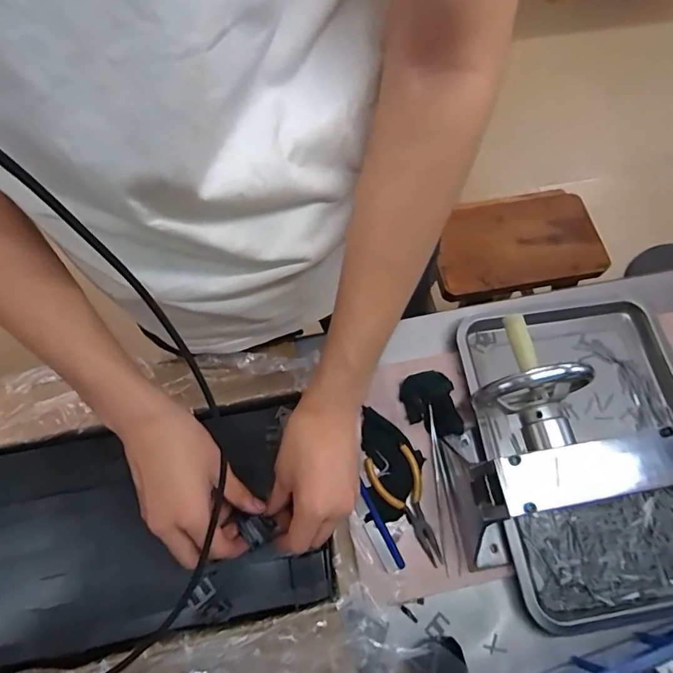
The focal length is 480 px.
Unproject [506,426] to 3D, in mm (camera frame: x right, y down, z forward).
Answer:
(197, 105, 552)

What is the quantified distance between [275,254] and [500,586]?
42.0 centimetres

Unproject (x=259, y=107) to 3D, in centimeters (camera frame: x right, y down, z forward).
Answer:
(-4.6, -13.6, 28.4)

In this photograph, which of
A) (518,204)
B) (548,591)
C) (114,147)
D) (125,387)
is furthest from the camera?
(518,204)

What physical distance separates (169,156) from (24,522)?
0.409 meters

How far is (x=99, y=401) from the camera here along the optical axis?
0.369 metres

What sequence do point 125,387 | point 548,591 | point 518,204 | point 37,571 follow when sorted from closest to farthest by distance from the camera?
point 125,387 < point 37,571 < point 548,591 < point 518,204

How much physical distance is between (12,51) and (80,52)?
24mm

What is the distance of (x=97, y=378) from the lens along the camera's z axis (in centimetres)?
36.1

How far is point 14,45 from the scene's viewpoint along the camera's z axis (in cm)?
18.3

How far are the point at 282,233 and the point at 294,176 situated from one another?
48 mm

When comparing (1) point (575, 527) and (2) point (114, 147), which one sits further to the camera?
(1) point (575, 527)

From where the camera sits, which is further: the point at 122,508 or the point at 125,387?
the point at 122,508

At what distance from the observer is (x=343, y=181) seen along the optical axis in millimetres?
356

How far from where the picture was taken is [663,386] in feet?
1.870

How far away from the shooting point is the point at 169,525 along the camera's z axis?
37.5 centimetres

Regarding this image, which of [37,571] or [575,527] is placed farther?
[575,527]

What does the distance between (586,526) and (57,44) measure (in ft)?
1.914

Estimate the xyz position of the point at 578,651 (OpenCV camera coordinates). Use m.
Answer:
(0.242, 0.315, 0.477)

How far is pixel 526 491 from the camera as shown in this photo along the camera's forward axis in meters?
0.365

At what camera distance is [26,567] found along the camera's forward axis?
17.04 inches

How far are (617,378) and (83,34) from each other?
61.0cm

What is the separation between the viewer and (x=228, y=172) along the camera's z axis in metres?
0.275
